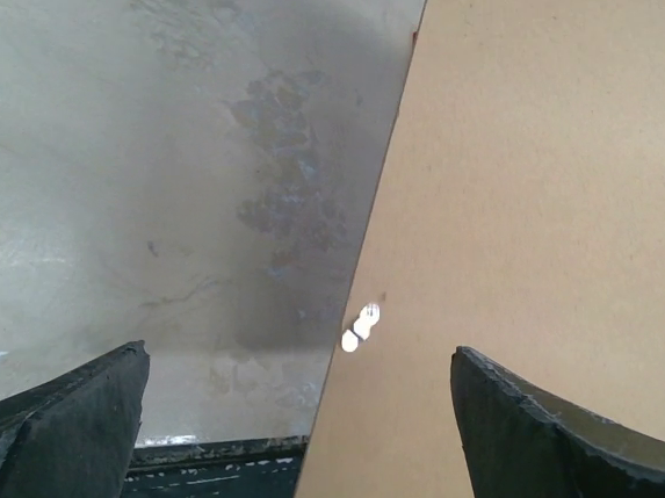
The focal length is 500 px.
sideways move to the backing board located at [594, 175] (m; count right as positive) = 0.14
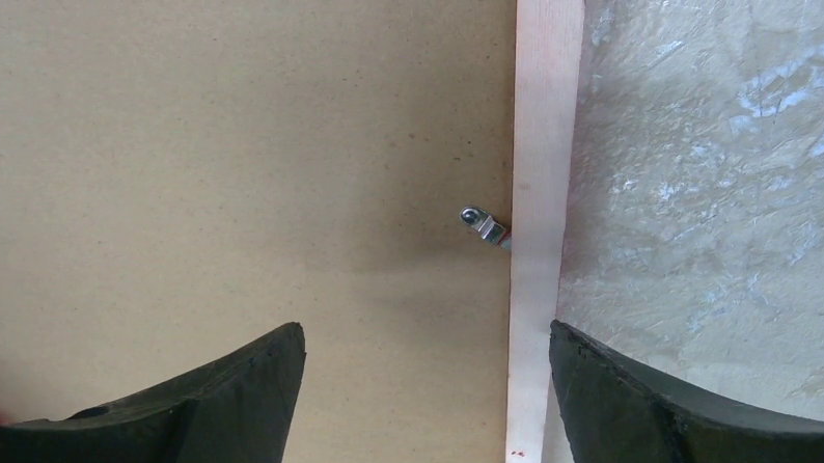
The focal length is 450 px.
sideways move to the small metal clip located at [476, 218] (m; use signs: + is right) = 0.02
